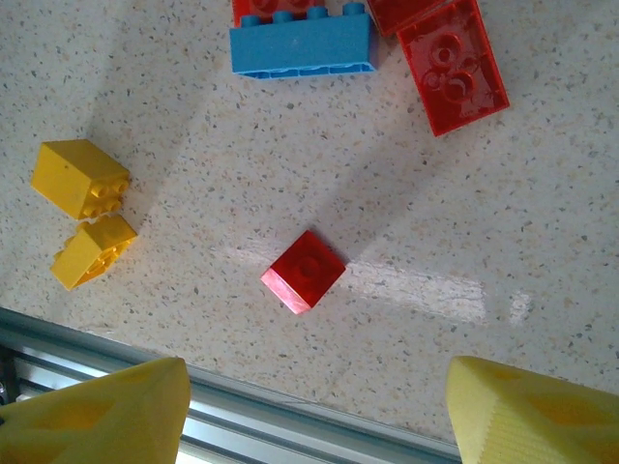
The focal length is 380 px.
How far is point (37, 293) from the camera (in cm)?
30.5
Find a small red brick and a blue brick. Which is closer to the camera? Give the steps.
Small red brick: at (303, 272), depth ≈ 20.7 cm
Blue brick: at (303, 43), depth ≈ 16.2 cm
Comparison: 16.2 < 20.7
Closer to the camera: blue brick
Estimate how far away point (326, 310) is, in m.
0.234
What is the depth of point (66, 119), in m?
0.247
